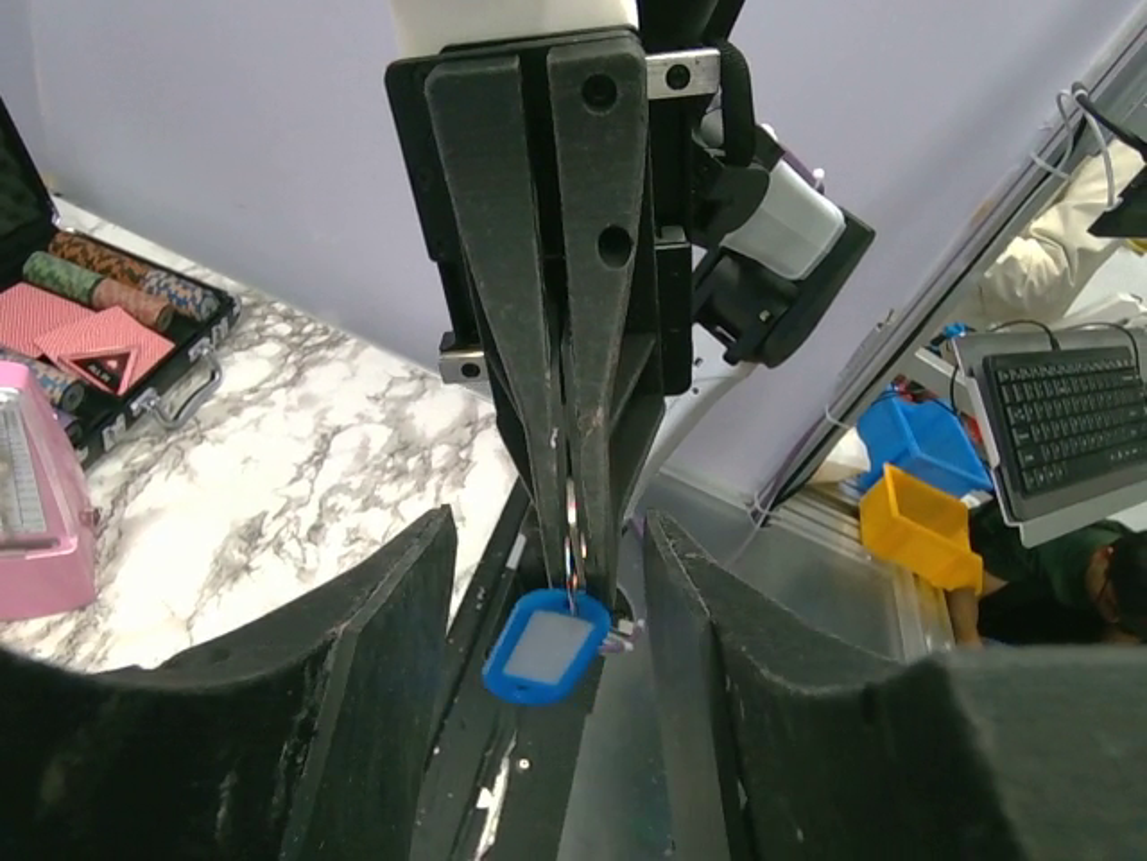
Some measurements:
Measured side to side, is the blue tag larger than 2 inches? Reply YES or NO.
NO
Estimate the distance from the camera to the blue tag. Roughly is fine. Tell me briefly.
About 6 inches.
